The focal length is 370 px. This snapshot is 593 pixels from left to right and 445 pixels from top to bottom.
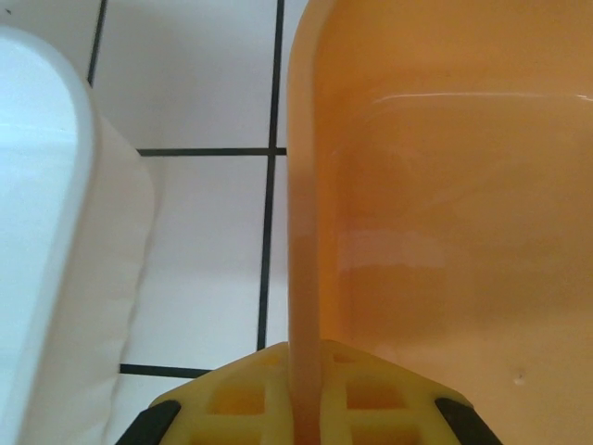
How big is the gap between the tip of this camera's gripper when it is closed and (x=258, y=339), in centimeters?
6.4

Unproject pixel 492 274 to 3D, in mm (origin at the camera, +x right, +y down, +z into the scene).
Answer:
(79, 19, 145)

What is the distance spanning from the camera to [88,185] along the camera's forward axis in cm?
10.1

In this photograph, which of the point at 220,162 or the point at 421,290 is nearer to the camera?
the point at 421,290

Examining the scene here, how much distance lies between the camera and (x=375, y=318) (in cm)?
14.4

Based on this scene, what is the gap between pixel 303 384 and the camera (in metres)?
0.066

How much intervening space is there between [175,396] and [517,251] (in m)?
0.138

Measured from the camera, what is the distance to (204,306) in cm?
15.9

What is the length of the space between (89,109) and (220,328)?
96 millimetres

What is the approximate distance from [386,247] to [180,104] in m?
0.121

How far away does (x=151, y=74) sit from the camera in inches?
7.34

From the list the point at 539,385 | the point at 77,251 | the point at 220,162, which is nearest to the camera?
the point at 77,251

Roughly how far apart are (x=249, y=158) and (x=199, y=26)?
0.262ft

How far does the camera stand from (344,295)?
0.146 m

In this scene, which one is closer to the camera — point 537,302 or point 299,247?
point 299,247

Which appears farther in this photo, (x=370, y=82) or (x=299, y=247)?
(x=370, y=82)

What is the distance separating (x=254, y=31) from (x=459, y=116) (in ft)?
0.356

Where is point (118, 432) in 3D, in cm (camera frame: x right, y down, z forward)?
(-7.4, 8.6, 15.1)

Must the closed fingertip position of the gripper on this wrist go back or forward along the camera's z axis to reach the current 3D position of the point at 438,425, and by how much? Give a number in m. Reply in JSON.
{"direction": "back", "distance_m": 0.038}

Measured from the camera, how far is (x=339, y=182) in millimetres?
153

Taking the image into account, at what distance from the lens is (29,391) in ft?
0.302

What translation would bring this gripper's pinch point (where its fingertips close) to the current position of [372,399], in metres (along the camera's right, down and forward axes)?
(0.013, -0.001, -0.022)

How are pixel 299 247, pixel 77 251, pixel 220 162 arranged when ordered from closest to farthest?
pixel 299 247 → pixel 77 251 → pixel 220 162

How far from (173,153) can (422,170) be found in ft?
0.377

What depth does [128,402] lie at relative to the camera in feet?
0.503

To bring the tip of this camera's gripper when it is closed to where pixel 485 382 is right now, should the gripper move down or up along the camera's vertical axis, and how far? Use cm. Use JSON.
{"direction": "down", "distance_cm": 2.6}

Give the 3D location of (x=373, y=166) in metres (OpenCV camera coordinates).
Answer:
(0.033, -0.025, 0.154)
